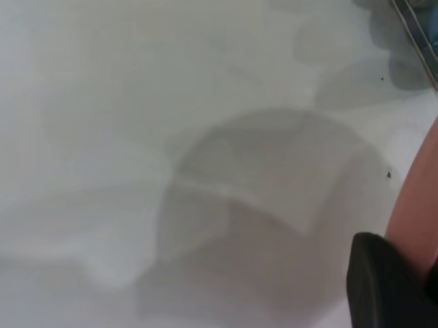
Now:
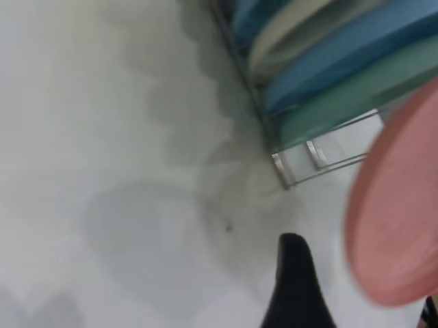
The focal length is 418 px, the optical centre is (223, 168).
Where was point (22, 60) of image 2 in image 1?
[170, 29]
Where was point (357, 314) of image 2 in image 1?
out of view
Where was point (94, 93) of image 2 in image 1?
[237, 52]
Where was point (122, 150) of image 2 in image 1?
[269, 108]
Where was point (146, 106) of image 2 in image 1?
[290, 59]
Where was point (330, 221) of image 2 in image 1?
out of view
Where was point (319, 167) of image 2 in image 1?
out of view
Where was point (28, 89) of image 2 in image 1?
[178, 56]
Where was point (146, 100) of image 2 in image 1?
[289, 53]
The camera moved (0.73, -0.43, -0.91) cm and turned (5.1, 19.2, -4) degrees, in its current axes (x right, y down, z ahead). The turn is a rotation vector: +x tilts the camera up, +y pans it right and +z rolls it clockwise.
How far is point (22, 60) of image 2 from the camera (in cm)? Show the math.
Same point in image 1: (170, 29)
Lens distortion: small
With the camera's turn undone = (170, 29) rotated by (-5.1, -19.2, 4) degrees = (29, 49)
Parallax in y = 49 - 60 = -11 px
Pixels from centre = 49 - 168 = -119 px
Depth = (focal length × move down - pixels from centre × move ahead) / parallax = (418 × (-0.43) - (-119) × (-0.91)) / (-11) = (-179.74 - 108.29) / (-11) = -288.03 / (-11) = 26.2 cm
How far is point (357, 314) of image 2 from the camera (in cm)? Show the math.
Same point in image 1: out of view, so can't triangulate
Depth by eye ≈ 45.0 cm
